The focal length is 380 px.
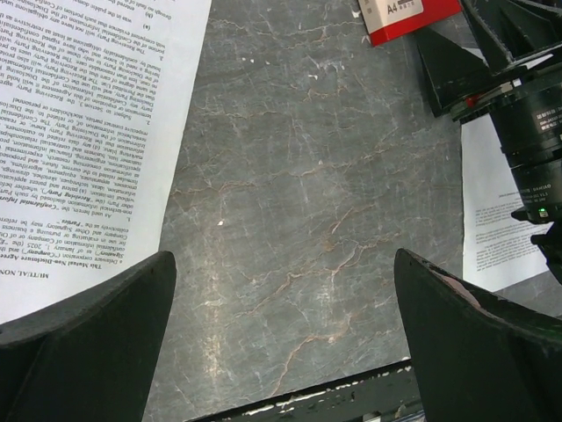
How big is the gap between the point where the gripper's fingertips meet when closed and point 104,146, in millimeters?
174

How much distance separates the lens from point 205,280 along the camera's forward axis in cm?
30.2

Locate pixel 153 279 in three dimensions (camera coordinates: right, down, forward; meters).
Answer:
(-0.041, 0.022, 0.124)

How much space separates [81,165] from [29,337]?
20.6 cm

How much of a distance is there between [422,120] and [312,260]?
0.191 metres

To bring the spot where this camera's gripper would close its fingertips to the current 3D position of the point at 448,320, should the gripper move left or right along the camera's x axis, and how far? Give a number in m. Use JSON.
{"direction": "right", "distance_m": 0.043}

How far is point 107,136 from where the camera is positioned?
0.258m

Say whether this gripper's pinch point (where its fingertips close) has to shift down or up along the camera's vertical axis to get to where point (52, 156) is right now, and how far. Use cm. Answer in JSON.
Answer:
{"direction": "up", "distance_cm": 5.4}

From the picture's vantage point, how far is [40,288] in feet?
0.793

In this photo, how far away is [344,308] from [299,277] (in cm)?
6.3

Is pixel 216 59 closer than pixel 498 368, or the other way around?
pixel 498 368

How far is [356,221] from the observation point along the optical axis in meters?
0.366

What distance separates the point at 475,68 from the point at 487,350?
357 mm

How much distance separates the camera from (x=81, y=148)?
25.1 cm

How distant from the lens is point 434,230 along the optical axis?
41.8 centimetres

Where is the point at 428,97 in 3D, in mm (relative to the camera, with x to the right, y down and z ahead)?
(153, -118, 389)

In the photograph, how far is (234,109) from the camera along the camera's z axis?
0.301 meters

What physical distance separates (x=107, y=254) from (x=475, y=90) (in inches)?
13.61

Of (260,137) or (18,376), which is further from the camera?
(260,137)

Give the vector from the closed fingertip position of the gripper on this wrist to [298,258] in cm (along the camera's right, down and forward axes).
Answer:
(1.5, 2.3, 19.0)

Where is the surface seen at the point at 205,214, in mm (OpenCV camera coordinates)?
(-58, 2, 297)

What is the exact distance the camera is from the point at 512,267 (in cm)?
49.4

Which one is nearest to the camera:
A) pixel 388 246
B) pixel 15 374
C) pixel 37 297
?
pixel 15 374

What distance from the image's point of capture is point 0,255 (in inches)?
9.12

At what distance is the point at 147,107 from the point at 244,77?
0.080m

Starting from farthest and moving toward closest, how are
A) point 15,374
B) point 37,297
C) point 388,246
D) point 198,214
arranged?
point 388,246, point 198,214, point 37,297, point 15,374

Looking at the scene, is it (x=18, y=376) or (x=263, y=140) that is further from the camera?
(x=263, y=140)
